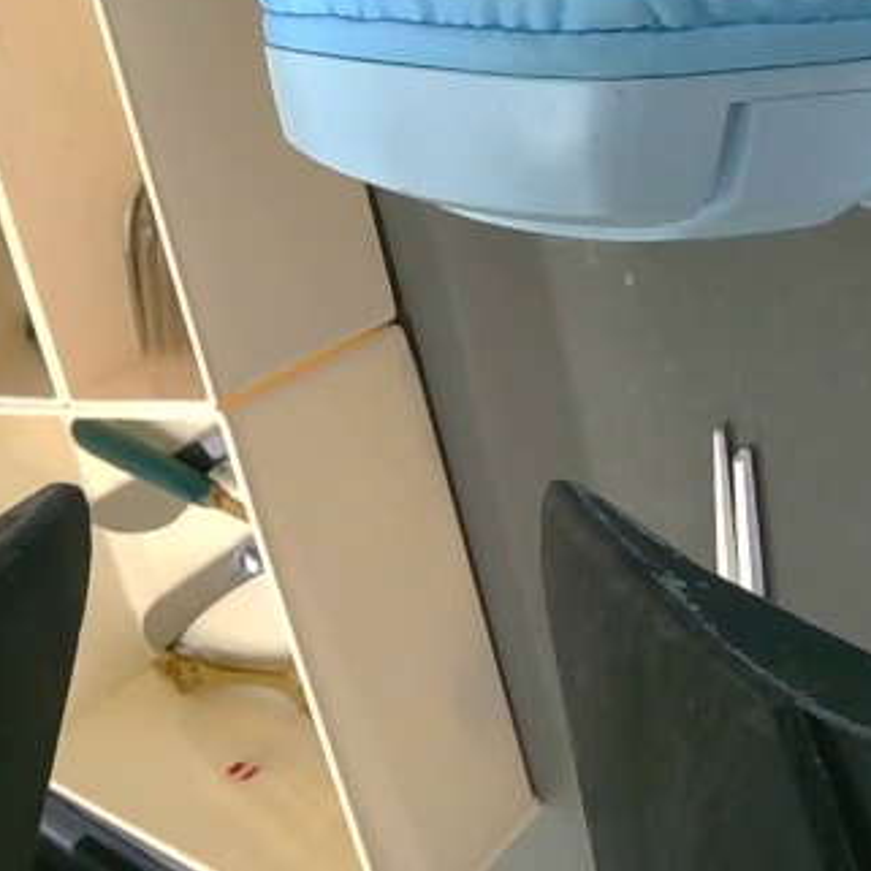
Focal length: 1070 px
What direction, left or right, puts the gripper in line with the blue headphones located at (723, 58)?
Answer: right
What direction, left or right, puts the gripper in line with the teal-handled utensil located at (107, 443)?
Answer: left
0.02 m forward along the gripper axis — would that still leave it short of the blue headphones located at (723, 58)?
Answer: yes
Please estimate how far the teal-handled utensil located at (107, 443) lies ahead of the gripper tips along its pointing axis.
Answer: 16.2 cm
